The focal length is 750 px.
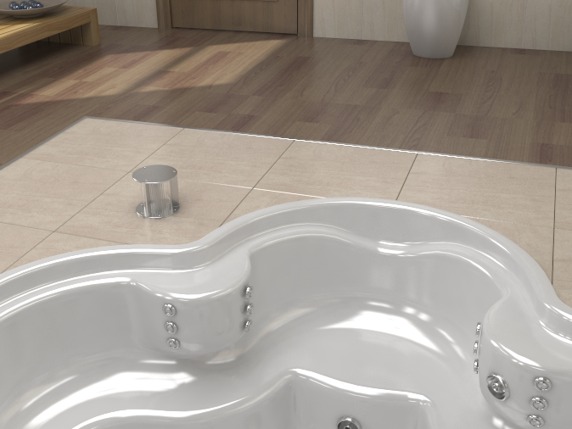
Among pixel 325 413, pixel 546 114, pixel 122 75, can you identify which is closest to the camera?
pixel 325 413

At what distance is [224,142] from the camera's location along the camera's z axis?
3.08 metres

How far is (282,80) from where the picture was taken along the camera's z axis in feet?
12.6

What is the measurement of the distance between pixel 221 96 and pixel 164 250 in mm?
1546

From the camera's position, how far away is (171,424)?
7.23 feet

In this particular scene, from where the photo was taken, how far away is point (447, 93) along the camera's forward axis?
3610 mm

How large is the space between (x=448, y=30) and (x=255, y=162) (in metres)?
1.64

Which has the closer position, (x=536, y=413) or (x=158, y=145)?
(x=536, y=413)

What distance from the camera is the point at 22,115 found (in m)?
3.41

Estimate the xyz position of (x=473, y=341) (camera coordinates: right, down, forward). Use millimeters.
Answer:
(580, 394, 2387)

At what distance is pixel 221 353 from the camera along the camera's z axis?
93.3 inches

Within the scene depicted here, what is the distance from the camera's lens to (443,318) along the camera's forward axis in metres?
2.49

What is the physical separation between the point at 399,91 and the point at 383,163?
2.91ft

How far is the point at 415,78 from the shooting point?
3838 millimetres

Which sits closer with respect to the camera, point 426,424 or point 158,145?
point 426,424

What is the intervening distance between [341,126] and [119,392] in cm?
151

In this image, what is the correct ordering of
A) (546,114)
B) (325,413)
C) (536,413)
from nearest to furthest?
(536,413) → (325,413) → (546,114)

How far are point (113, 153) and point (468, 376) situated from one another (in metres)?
1.58

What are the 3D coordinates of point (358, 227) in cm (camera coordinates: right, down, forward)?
(24, 4, 256)

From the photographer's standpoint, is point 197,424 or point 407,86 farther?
point 407,86

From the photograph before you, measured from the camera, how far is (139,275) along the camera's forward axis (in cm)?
224

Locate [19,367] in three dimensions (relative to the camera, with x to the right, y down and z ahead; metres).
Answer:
(-0.78, 0.45, 2.15)

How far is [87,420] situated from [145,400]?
0.59 ft
